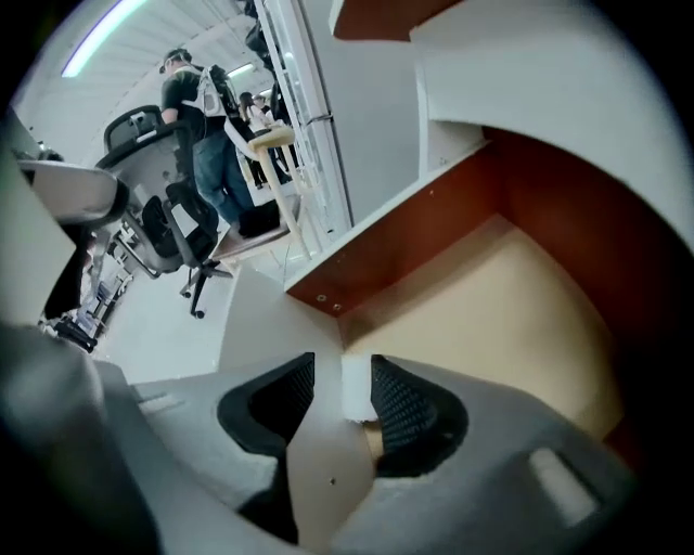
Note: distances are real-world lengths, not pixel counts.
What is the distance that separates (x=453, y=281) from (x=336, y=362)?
0.565 feet

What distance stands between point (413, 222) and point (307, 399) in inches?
6.99

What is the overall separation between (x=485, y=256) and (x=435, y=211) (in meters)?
0.084

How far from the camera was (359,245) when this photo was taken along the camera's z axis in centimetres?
16.0

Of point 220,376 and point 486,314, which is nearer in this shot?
point 220,376

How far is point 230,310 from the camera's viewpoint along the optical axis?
119mm

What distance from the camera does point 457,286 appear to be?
0.166m

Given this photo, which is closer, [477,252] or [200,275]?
[477,252]

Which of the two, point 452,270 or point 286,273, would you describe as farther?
point 286,273

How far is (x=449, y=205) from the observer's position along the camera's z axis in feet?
0.473

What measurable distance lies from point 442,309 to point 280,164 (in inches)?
123.77

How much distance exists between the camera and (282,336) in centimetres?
15.1

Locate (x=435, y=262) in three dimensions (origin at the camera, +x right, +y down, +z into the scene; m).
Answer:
(0.116, -0.016, 0.192)

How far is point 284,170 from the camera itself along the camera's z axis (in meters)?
2.398

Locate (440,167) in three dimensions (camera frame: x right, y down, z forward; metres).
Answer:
(0.089, -0.099, 0.122)

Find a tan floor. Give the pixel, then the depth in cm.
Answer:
(487, 292), 14.3 cm

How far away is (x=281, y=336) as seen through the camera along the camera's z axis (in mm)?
151

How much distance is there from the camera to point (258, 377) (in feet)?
0.219
